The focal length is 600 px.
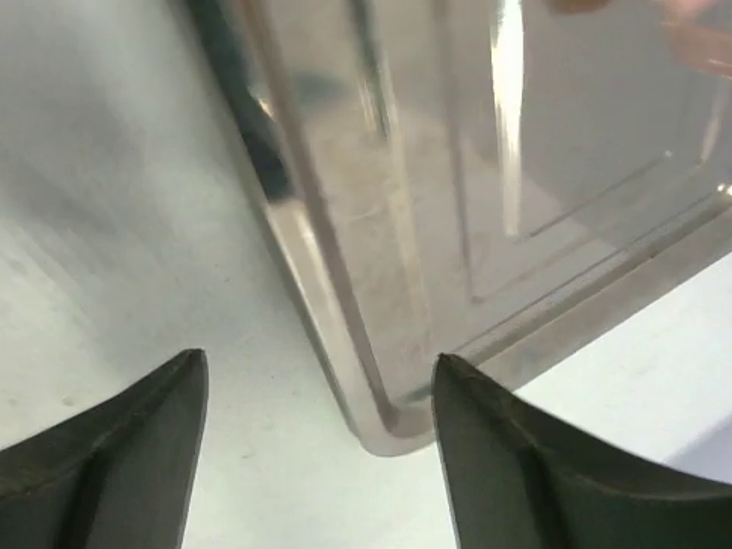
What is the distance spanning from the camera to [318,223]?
0.585ft

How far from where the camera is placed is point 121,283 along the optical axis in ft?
0.512

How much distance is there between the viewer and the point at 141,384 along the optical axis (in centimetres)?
11.2

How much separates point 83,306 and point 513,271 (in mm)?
164

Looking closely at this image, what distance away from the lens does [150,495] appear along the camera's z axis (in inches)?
3.87

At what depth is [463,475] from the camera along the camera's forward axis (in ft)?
0.396

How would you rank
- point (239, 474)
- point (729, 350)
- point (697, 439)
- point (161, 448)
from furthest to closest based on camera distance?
point (697, 439)
point (729, 350)
point (239, 474)
point (161, 448)

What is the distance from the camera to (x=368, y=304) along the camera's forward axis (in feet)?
0.701

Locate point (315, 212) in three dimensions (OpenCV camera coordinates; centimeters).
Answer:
(-1.5, -1.8, 17.6)

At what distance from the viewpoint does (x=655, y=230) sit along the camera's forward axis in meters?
0.288

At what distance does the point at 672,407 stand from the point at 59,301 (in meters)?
0.481

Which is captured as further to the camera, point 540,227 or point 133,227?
point 540,227

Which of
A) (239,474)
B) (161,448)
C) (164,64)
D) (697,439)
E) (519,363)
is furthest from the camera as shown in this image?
(697,439)

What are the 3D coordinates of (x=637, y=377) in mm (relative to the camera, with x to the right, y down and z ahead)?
(180, 68, 402)

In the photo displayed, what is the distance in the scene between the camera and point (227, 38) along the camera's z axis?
0.132m

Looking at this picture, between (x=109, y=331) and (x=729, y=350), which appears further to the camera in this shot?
(x=729, y=350)

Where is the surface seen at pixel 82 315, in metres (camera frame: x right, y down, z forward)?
(-0.076, 0.011, 0.156)

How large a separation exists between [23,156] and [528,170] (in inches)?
6.24

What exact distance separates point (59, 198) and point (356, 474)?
0.202 m

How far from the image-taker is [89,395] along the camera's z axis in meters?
0.173

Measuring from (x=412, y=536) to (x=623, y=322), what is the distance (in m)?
0.183

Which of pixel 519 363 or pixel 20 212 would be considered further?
pixel 519 363

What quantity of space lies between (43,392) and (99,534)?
0.346 ft
